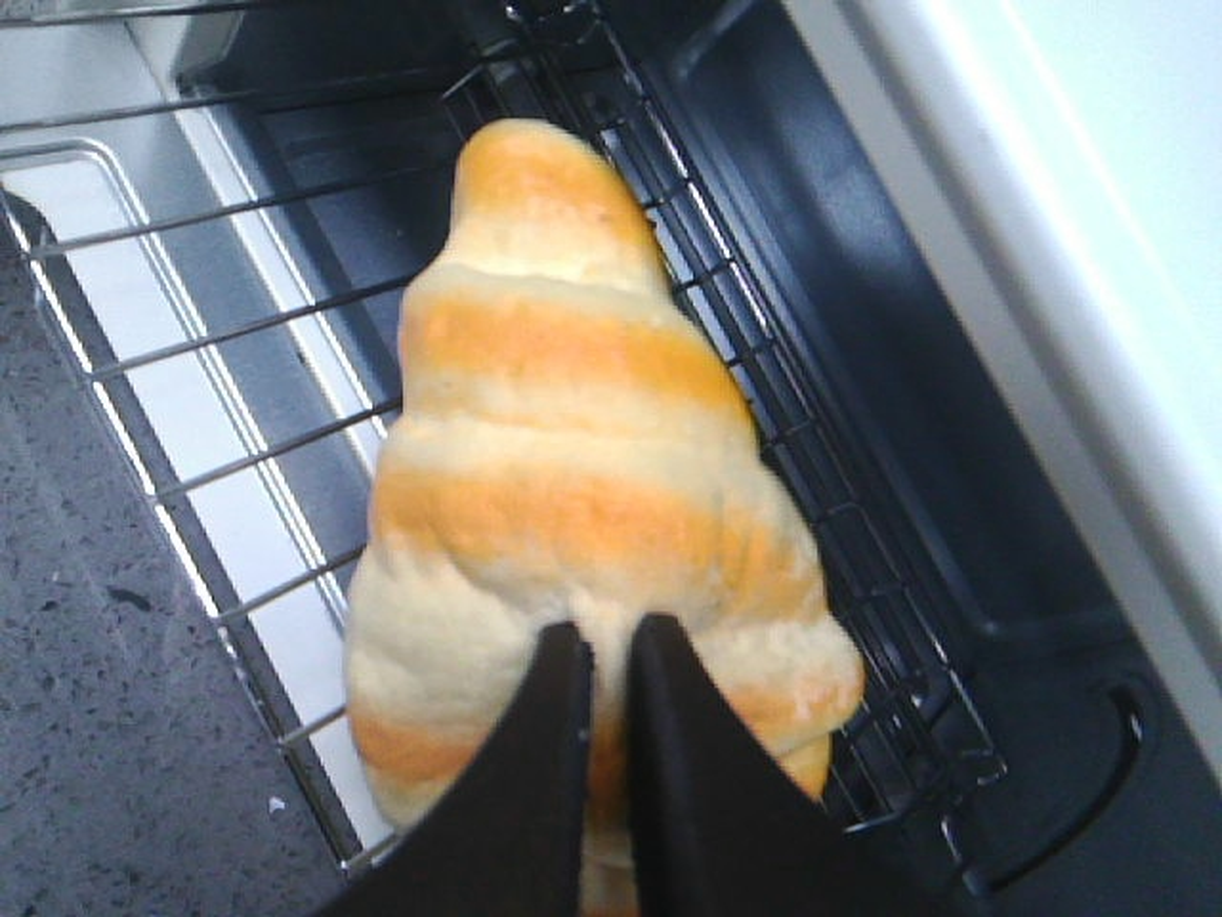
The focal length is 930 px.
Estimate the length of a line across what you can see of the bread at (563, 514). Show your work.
True size: about 6.3 cm
Edges: (349, 620), (751, 422)
Size in the image = sqrt((751 - 349)^2 + (620 - 422)^2) = 448 px
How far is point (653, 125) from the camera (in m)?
0.258
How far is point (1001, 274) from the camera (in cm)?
10.7
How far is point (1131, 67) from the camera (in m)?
0.131
